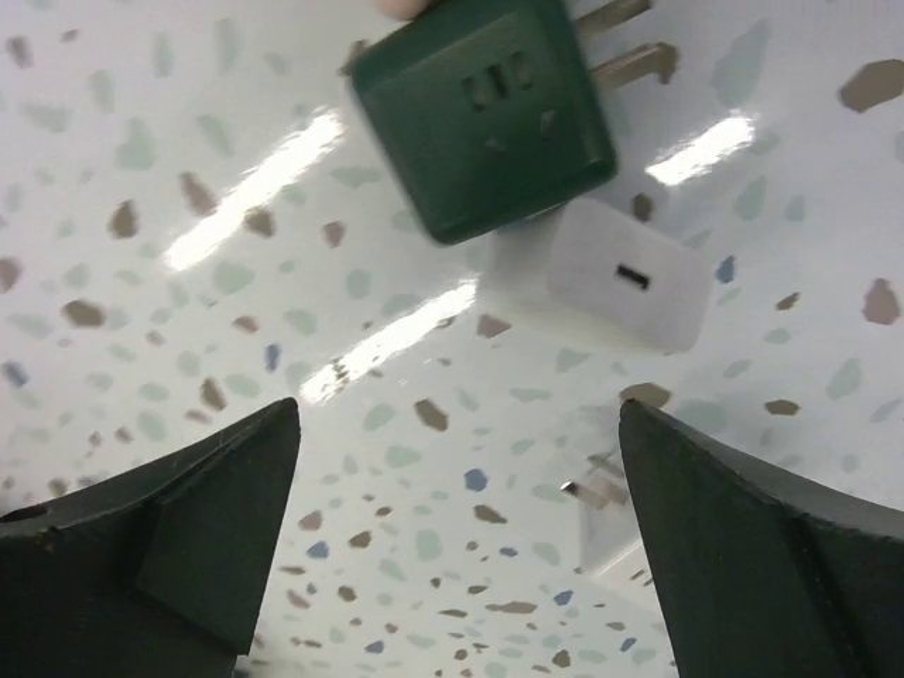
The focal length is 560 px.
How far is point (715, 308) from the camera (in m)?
0.218
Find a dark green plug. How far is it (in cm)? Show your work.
Position in the image: (480, 115)
Endpoints: (381, 150), (587, 68)
Apparent span = sqrt((587 - 381)**2 + (150 - 68)**2) = 222 px
Real span ~ 5.6 cm
Distance = focal length * real span / apparent span = 560 * 5.6 / 222 = 14.1 cm
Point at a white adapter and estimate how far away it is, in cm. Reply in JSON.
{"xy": [622, 276], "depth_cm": 16.3}
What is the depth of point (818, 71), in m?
0.172
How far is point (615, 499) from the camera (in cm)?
23.6
